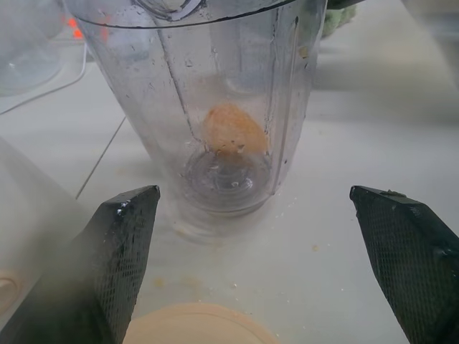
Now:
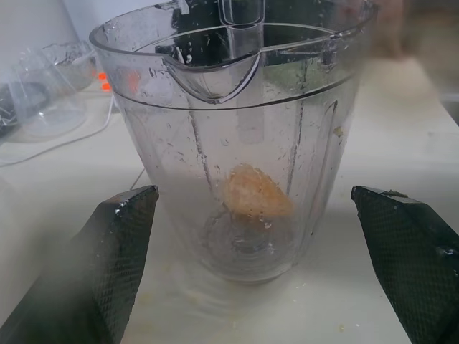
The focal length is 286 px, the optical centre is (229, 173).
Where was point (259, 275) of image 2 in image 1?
[241, 207]
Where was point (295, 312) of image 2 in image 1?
[273, 237]
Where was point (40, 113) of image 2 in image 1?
[10, 64]
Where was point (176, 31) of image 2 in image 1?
out of view
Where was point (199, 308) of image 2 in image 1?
[186, 239]
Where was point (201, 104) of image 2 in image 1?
[161, 22]
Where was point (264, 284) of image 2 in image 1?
[245, 215]
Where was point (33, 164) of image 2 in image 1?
[11, 117]
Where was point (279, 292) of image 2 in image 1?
[259, 221]
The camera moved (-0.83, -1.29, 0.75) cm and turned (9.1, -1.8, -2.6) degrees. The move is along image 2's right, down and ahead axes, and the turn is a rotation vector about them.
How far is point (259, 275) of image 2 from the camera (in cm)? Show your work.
Same point in image 1: (241, 207)
Lens distortion: small
With the camera's turn undone = (241, 207) rotated by (-9.1, 1.8, 2.6) degrees = (248, 255)
Disparity in y = 255 − 275 = -20 px
Pixels from centre = 255 − 173 = 82 px
Depth = (focal length × move down − pixels from centre × move ahead) ÷ disparity = (286 × (-1.29) − 82 × 0.75) ÷ (-20) = (-368.94 − 61.5) ÷ (-20) = -430.44 ÷ (-20) = 21.5 cm
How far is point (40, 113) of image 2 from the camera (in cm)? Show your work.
Same point in image 1: (10, 64)
Lens distortion: small
With the camera's turn undone = (10, 64) rotated by (-9.1, 1.8, 2.6) degrees = (38, 106)
Disparity in y = 106 − 113 = -7 px, too small to triangulate
Depth ≈ 44.5 cm
